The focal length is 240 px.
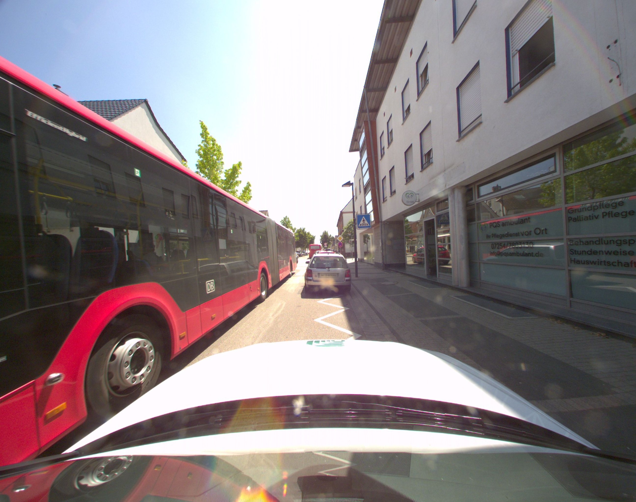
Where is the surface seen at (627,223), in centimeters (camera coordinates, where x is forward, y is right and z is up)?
(348, 447, 38)

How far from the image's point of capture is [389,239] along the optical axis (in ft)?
51.8

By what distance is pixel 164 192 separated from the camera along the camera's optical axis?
333cm

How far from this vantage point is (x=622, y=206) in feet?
11.6

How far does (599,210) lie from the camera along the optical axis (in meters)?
3.83

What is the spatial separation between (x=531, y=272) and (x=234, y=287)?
6.45m

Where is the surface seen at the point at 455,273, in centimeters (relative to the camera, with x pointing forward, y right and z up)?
(756, 422, -76)

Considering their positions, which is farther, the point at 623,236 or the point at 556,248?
the point at 556,248

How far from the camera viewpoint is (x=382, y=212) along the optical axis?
1559 centimetres

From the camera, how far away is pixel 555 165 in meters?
4.47

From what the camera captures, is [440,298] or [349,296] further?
[349,296]

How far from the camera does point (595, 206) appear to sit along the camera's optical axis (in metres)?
3.87

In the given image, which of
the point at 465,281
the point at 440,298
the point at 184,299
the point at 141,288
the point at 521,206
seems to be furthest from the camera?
the point at 521,206

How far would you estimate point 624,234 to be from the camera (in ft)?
11.4

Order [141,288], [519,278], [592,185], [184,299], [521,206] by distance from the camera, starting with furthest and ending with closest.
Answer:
[521,206]
[519,278]
[592,185]
[184,299]
[141,288]

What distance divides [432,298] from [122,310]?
6.66 meters

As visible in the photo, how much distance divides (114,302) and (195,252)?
621cm

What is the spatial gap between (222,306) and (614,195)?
6589mm

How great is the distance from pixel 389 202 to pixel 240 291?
10888mm

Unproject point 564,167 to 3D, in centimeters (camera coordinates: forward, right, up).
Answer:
(439, 447, 149)

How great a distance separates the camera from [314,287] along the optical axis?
26.5 feet

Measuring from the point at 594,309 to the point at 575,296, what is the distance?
0.40 metres

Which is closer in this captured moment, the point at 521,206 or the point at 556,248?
the point at 556,248
